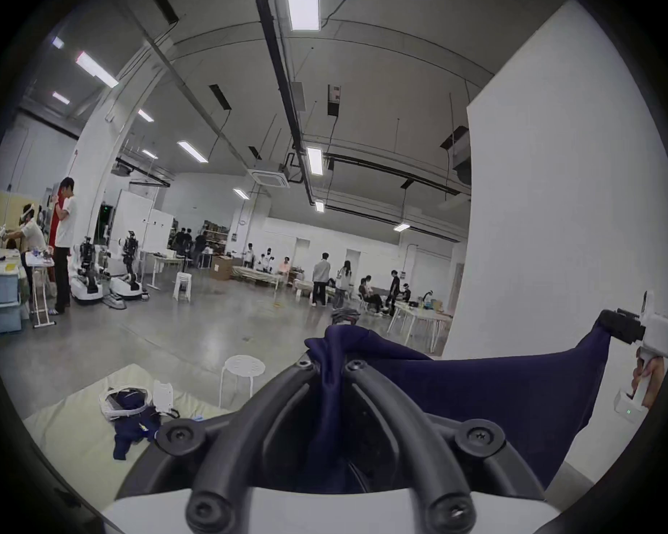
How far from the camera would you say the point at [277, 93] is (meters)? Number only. 4.020
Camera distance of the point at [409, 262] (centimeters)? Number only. 838.9
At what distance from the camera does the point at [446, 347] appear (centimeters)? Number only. 131.1
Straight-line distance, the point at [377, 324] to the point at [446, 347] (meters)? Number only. 4.483
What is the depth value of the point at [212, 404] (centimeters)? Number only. 127.3
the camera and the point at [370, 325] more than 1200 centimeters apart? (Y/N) N
